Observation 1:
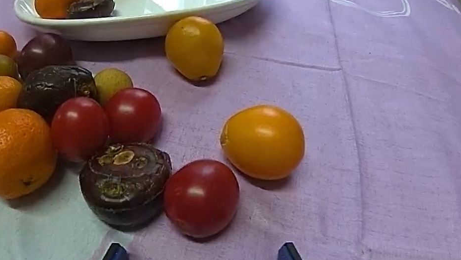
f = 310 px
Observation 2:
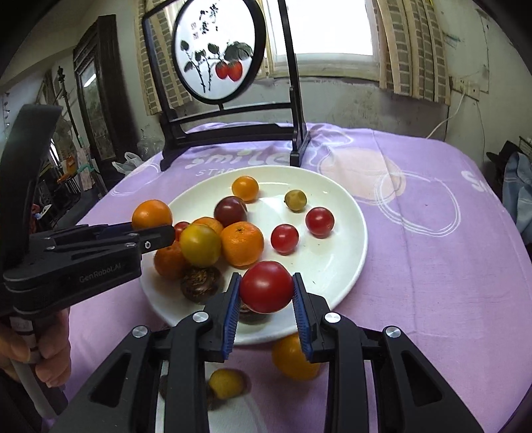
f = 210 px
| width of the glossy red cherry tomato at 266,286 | 3.0 cm. |
